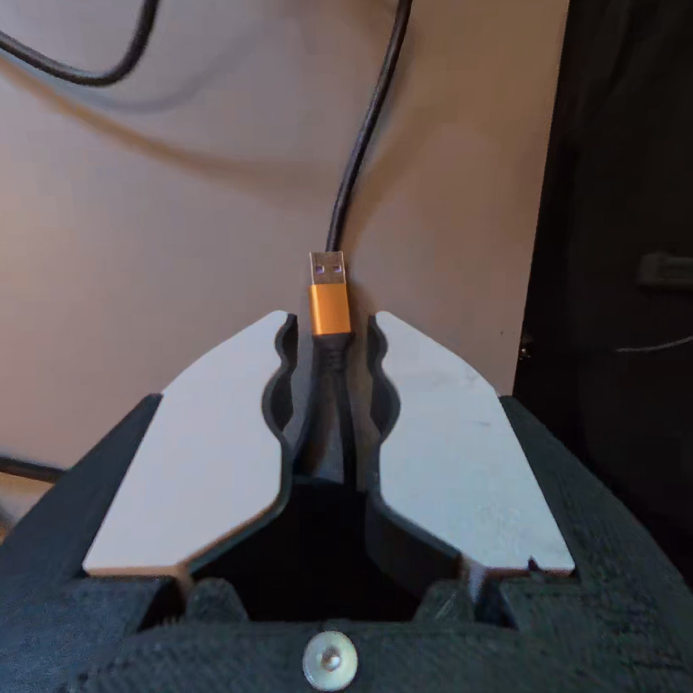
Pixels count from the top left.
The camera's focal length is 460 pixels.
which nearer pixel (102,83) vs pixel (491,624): pixel (491,624)
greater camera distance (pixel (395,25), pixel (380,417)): pixel (395,25)
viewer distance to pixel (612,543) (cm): 7
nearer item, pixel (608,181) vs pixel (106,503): pixel (106,503)
